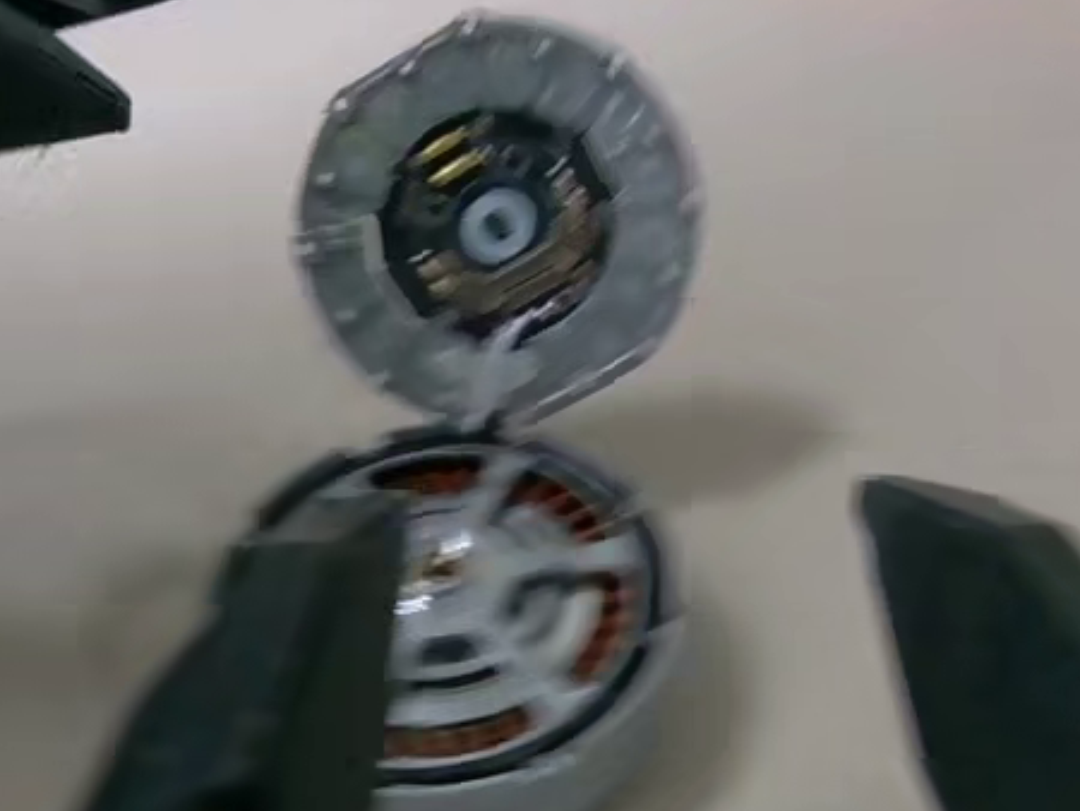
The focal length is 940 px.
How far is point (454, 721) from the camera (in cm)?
15.8
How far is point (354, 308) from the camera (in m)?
0.212
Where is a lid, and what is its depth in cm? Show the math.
Position in the image: (498, 214)
Opposite edges: (330, 323), (671, 118)
Apparent size = sqrt((671 - 330)^2 + (323 - 118)^2) = 398 px
Physical size: about 8.8 cm
Distance = focal length * physical size / apparent size = 940 * 8.8 / 398 = 20.8 cm
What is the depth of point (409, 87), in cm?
20.6
